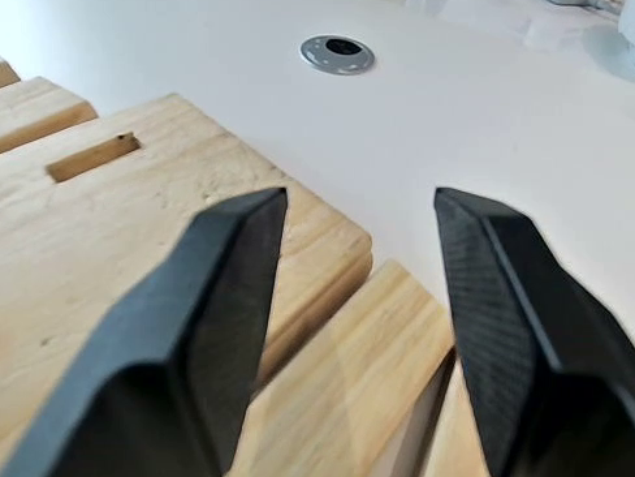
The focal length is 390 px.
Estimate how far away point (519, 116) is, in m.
0.279
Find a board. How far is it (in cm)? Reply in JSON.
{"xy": [322, 422], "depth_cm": 10.7}
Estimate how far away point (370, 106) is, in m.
0.263
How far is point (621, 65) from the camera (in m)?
0.370
